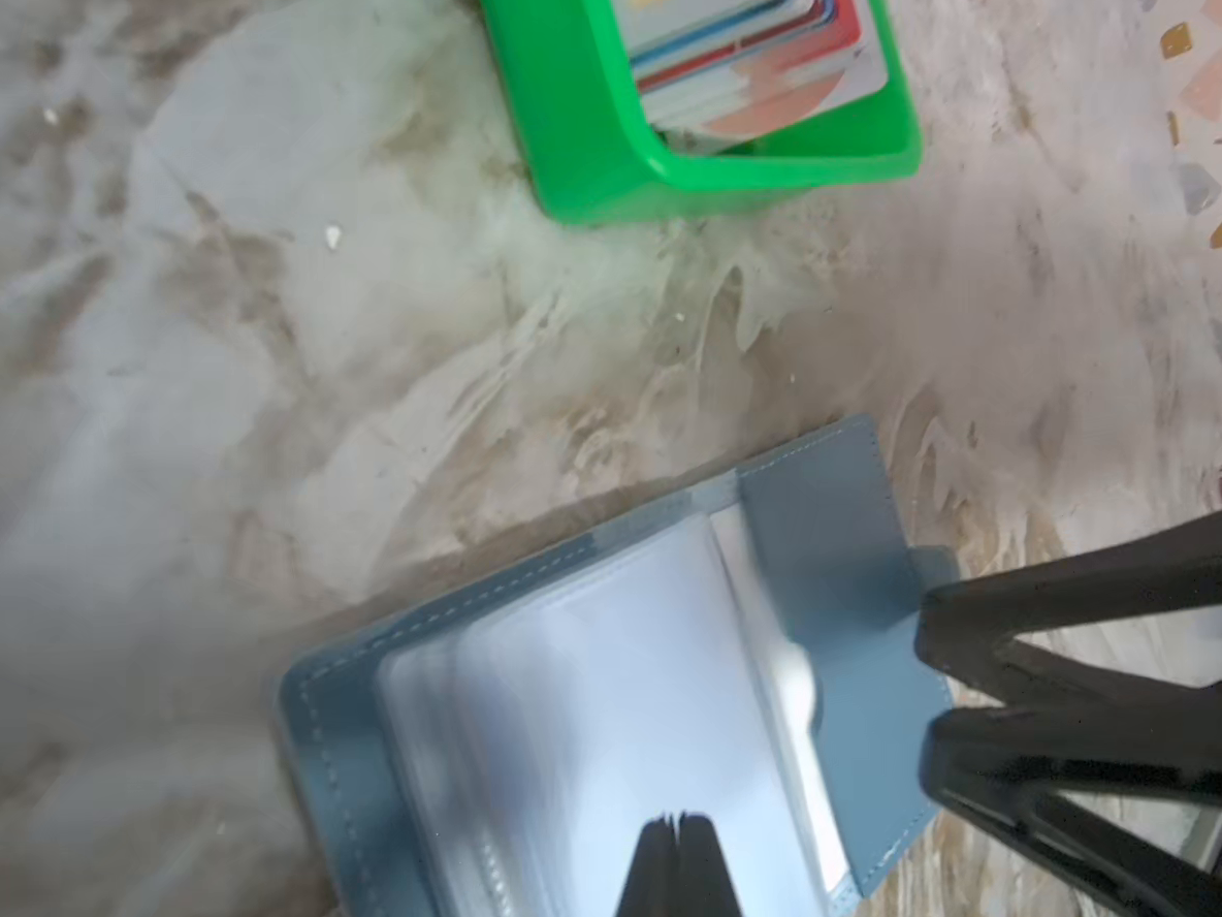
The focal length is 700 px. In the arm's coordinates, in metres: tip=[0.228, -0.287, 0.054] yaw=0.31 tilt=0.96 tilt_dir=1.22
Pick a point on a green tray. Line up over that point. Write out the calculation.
Green tray: at (608, 171)
Spot straight below the gripper: (548, 812)
Error right in the image ≈ -0.009 m, after correcting for the viewing angle (in raw pixels, the point is right of the landing spot)
Error up in the image ≈ 0.100 m
Image right, in the arm's axes = (cos(yaw), sin(yaw)) = (cos(0.31), sin(0.31)) = (0.952, 0.305)
Image up, in the arm's axes = (-sin(yaw), cos(yaw)) = (-0.305, 0.952)
Move = error right · image right + error up · image up = -0.009 · (0.952, 0.305) + 0.100 · (-0.305, 0.952) = (-0.039, 0.092) m
Goal = tip + move = (0.228, -0.287) + (-0.039, 0.092) = (0.189, -0.195) m
Length of the move = √((-0.039)² + 0.092²) = 0.100 m
Lined up before the move (within 0.02 m)? 0.100 ≥ 0.02, so no
